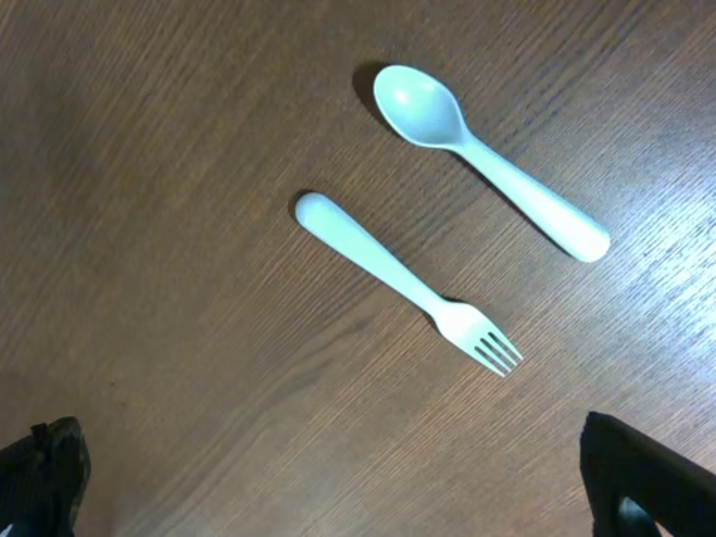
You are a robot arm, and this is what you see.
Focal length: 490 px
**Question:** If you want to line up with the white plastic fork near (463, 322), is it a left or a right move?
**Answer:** For the white plastic fork near (463, 322), it's right.

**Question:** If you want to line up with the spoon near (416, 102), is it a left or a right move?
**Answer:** For the spoon near (416, 102), it's right.

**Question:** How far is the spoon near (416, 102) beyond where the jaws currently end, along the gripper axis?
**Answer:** Approximately 20.1cm.

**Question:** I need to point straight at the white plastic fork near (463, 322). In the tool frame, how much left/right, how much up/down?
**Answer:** It's 8.5cm right and 8.1cm down.

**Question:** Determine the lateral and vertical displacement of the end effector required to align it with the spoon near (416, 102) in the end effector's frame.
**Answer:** It's 5.0cm right and 4.4cm up.

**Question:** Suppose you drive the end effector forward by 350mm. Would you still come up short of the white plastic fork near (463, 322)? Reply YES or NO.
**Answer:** NO

